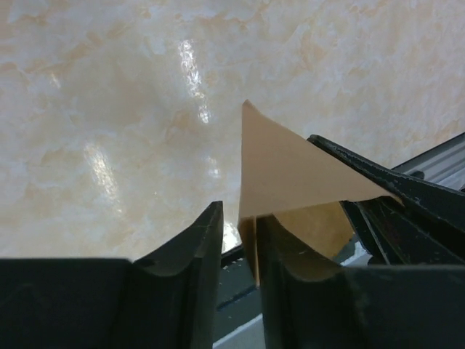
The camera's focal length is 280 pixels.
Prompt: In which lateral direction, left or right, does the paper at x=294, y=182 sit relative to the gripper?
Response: right

